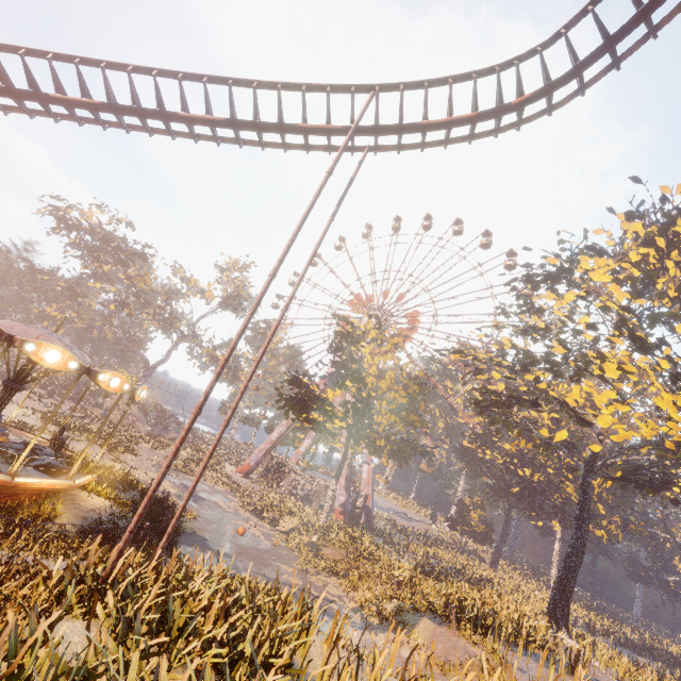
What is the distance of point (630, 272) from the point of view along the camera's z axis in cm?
2644

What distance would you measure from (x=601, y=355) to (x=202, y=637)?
22218mm

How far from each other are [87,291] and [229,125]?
73030 millimetres

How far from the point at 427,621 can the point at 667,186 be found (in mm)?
28350

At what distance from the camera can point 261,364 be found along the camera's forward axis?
257 ft

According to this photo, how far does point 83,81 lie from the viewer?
12.3 metres

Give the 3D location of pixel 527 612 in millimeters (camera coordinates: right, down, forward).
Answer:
(10934, 15919, 19938)

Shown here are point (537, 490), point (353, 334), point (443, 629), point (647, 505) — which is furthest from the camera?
point (647, 505)

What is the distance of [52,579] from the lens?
20.6 feet

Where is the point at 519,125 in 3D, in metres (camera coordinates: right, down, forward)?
(6.82, -8.19, 12.95)

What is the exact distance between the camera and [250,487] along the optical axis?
37.8m

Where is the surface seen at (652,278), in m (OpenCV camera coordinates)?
(22.20, -4.42, 24.20)

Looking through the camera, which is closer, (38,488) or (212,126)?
(38,488)

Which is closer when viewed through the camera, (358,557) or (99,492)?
(99,492)

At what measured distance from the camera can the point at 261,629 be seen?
731cm

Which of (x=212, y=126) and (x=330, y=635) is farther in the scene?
(x=212, y=126)

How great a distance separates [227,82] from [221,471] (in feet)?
118

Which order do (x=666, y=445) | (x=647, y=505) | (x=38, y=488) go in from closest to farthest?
1. (x=38, y=488)
2. (x=666, y=445)
3. (x=647, y=505)

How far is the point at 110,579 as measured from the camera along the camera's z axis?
256 inches

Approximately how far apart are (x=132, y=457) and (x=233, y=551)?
14.2m

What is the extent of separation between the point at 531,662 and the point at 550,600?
33.8 feet

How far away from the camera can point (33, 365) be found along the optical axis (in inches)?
510

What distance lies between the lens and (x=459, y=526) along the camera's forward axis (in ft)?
165
